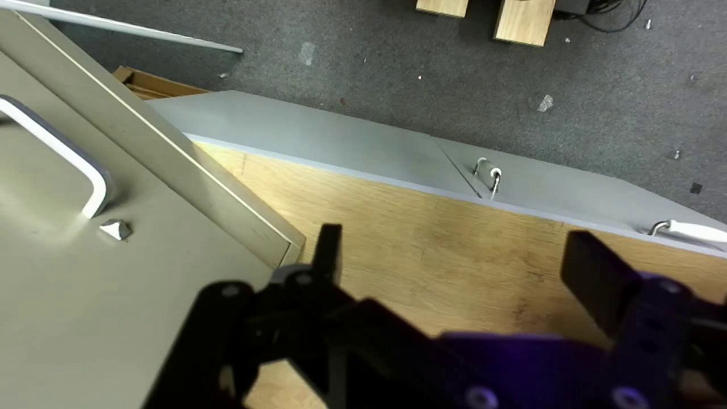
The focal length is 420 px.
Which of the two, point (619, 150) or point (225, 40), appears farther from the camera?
point (619, 150)

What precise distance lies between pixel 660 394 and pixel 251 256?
0.378m

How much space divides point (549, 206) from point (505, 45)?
2.722 feet

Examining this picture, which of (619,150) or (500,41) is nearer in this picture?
(500,41)

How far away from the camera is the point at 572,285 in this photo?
0.503 feet

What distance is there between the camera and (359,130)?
1.045m

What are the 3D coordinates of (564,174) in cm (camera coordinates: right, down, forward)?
(52.0, -8.2, 110.0)

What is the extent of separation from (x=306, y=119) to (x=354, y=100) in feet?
1.214

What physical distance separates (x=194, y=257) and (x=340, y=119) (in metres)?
0.916

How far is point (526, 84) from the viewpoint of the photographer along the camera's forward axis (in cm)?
133.0

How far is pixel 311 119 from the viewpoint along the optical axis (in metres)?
1.045

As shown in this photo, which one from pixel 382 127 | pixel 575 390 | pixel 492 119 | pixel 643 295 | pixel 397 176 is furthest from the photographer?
pixel 492 119

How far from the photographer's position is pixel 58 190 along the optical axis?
0.916 feet

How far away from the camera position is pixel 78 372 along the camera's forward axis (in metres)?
0.212

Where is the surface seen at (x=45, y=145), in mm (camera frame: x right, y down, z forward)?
(-228, -43, 297)

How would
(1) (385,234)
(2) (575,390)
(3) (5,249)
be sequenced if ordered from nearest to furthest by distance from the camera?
(2) (575,390)
(3) (5,249)
(1) (385,234)

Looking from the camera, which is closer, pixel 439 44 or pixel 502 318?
pixel 502 318

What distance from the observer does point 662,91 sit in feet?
4.377

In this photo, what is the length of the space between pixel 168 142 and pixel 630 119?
1423 mm

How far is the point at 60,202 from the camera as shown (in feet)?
0.899

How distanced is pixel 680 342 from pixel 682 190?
1.686 meters

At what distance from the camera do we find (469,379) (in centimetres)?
7.2

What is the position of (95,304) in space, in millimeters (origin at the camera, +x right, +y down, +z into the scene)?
(-159, 58, 243)
